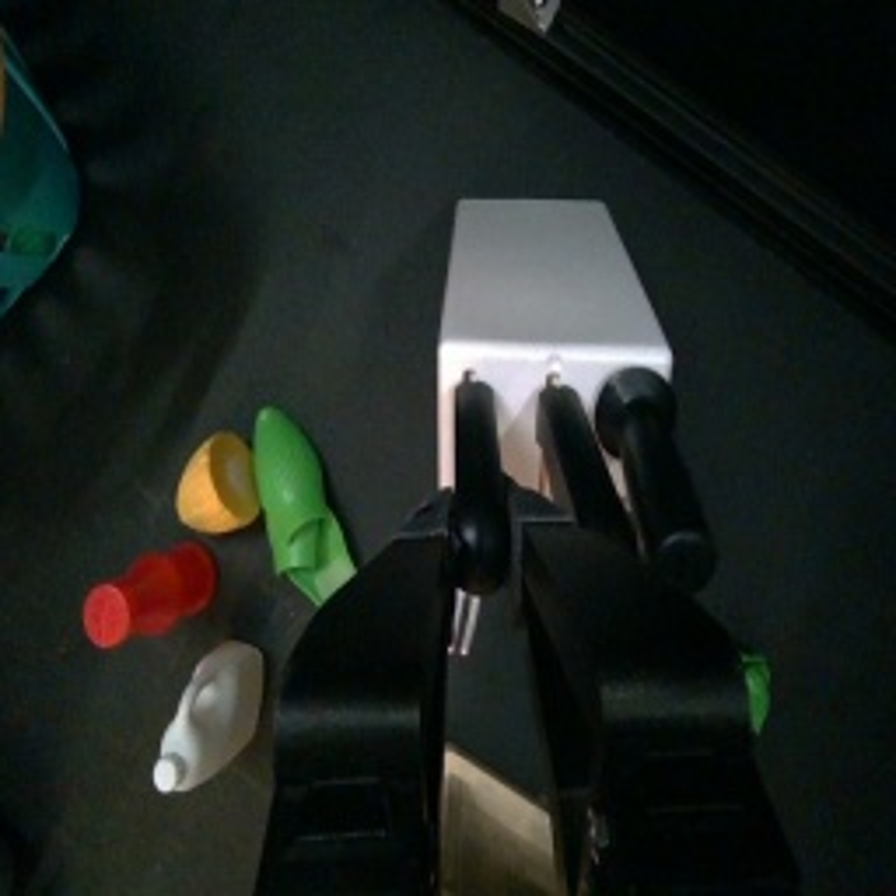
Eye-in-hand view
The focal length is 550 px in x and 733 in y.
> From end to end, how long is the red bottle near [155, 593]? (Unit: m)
0.072 m
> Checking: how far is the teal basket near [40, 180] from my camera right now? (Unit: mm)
275 mm
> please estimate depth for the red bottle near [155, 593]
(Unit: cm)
26.0 cm
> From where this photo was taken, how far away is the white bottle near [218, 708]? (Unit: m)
0.266 m
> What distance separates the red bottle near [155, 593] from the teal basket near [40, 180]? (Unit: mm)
168 mm
